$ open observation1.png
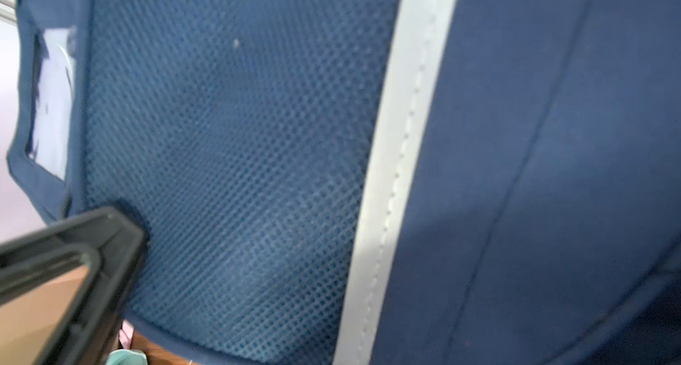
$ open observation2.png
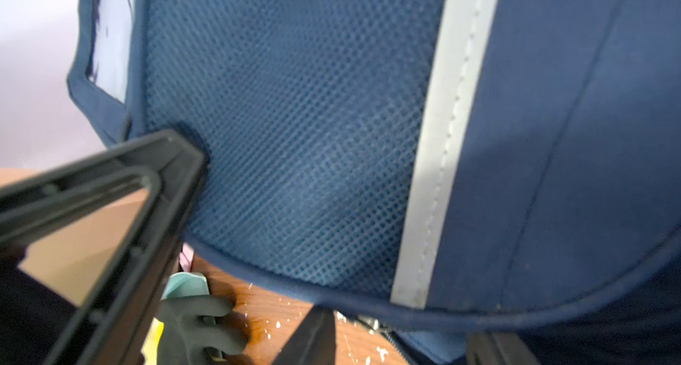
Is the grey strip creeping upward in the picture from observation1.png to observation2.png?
yes
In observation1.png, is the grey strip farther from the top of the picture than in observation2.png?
yes
